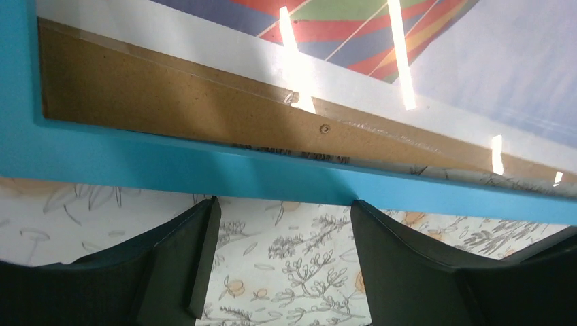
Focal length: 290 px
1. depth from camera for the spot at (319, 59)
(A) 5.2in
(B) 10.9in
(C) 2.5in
(A)
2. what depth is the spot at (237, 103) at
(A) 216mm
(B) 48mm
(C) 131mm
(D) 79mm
(C)
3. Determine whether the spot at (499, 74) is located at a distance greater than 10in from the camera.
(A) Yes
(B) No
(B)
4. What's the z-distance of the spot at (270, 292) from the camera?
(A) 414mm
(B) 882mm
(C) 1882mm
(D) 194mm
(D)
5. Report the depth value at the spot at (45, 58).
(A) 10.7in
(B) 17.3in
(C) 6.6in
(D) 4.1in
(D)
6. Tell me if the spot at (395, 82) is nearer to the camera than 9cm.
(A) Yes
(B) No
(B)
